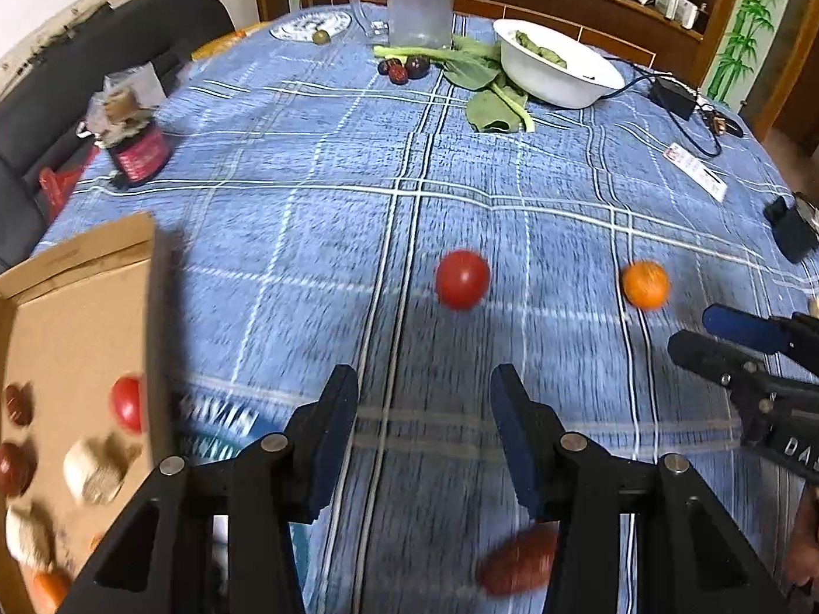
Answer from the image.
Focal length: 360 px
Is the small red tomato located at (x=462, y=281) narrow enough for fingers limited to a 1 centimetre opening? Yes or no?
no
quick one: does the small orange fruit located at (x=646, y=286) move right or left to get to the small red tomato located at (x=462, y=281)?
left
